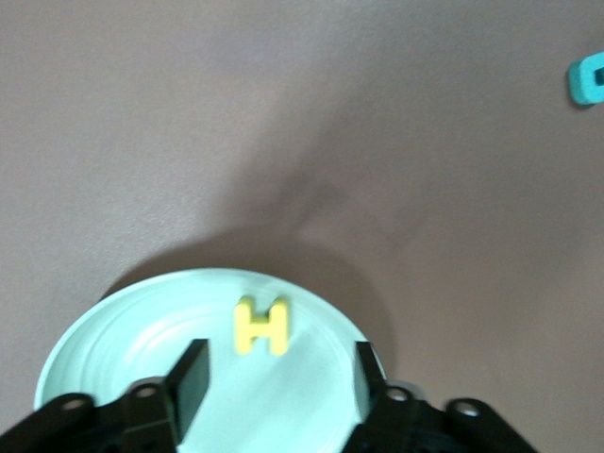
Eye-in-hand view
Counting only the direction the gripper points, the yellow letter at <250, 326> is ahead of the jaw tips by 4.2 centimetres.
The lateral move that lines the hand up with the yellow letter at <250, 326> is 2.0 centimetres to the left.
